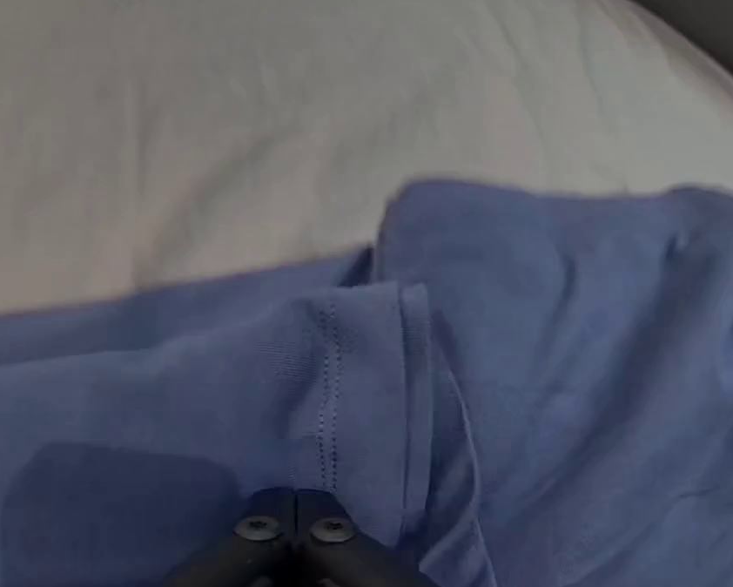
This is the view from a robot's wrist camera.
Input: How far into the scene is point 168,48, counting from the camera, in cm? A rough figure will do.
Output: 26 centimetres
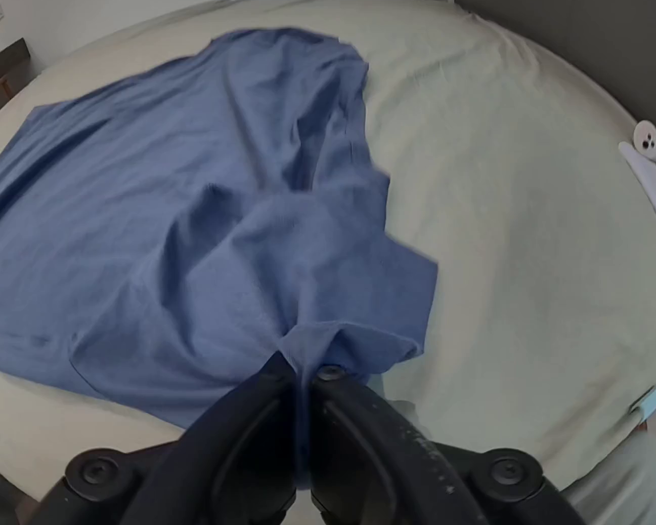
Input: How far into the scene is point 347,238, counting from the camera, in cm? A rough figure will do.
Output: 17 centimetres
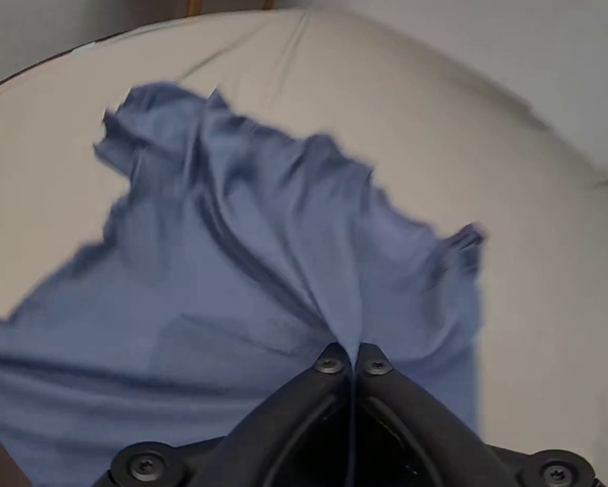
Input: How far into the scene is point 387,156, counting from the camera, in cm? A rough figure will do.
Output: 43 centimetres
